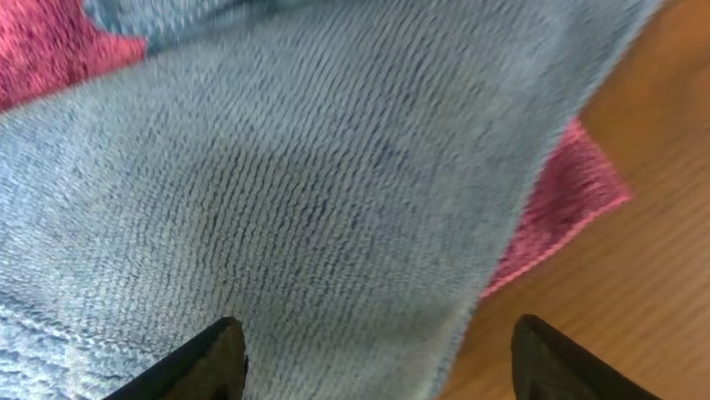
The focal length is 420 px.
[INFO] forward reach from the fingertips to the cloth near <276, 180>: 1.6cm
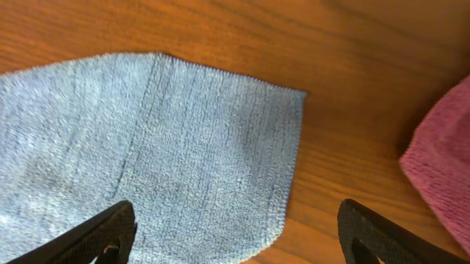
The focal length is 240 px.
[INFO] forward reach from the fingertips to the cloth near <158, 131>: 10.5cm
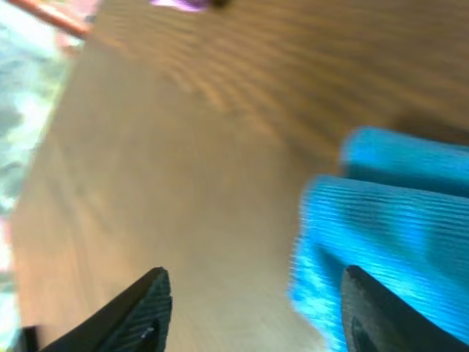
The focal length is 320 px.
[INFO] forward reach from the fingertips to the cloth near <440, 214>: 2.1cm
